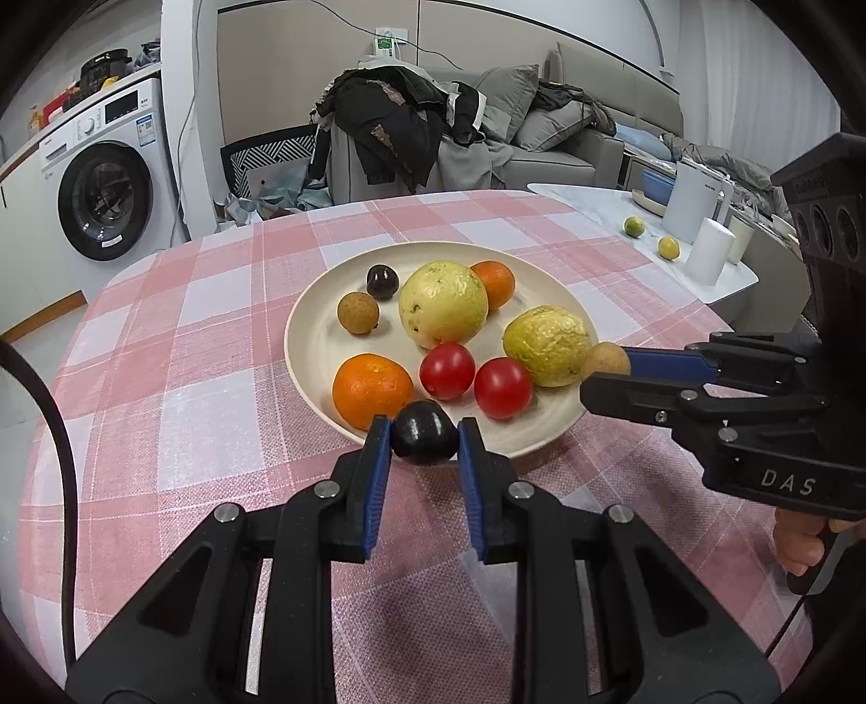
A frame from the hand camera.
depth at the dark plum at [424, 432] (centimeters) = 11
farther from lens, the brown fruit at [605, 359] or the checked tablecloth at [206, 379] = checked tablecloth
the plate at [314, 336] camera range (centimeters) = 21
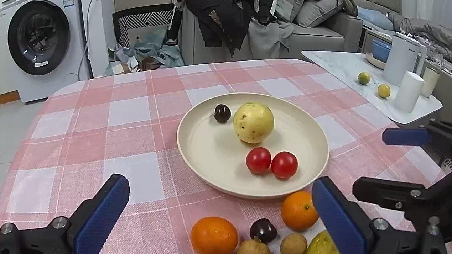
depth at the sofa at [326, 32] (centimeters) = 142
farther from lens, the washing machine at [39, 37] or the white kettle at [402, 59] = washing machine
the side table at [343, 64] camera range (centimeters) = 85
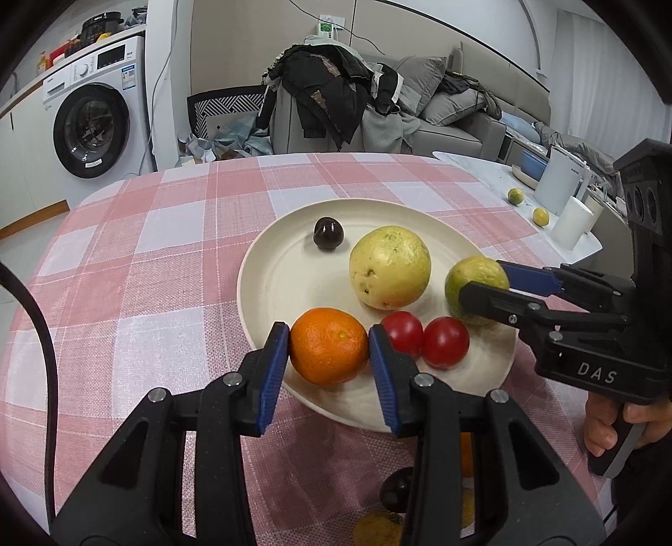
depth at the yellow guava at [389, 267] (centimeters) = 14
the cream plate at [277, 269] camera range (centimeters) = 19
